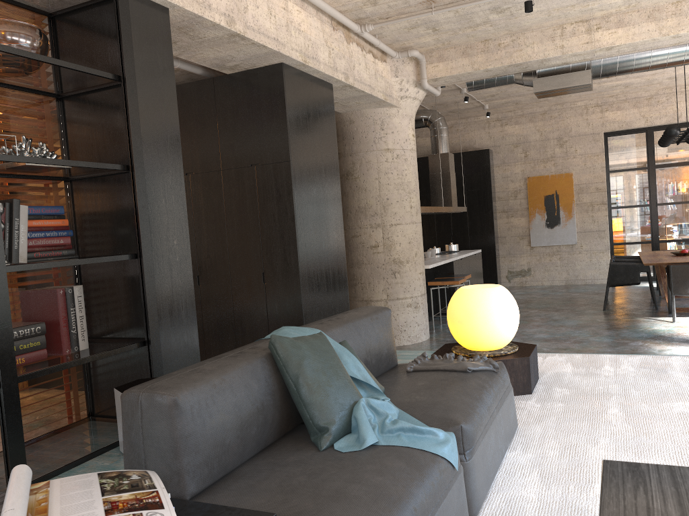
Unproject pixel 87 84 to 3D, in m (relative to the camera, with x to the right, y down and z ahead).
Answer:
(-1.52, -1.03, 3.52)

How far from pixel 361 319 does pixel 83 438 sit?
1.81 m

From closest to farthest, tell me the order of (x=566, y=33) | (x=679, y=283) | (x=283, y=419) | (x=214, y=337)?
1. (x=283, y=419)
2. (x=214, y=337)
3. (x=566, y=33)
4. (x=679, y=283)

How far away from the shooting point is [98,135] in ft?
11.9

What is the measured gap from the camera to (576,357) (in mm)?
4434

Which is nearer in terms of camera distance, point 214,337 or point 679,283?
point 214,337

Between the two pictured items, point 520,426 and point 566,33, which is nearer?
point 520,426

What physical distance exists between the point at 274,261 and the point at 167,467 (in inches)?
146

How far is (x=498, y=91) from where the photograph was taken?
35.0 feet

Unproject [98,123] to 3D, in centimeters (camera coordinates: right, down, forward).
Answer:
(-149, -82, 361)

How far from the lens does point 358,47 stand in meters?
6.37

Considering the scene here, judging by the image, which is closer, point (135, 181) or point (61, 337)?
point (61, 337)

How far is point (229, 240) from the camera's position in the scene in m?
5.50

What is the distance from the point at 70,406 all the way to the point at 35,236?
3.74 ft

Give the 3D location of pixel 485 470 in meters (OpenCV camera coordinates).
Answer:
(0.55, 0.83, 2.33)

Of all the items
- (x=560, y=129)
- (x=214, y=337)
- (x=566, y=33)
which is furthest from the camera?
(x=560, y=129)

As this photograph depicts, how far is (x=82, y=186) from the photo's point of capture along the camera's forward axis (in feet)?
12.2

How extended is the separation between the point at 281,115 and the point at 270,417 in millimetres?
3638

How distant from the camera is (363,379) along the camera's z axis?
7.67ft

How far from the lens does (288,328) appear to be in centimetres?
246

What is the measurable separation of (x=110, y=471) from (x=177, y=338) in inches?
97.9

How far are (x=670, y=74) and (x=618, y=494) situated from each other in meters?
10.7

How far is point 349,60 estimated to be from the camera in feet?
20.1
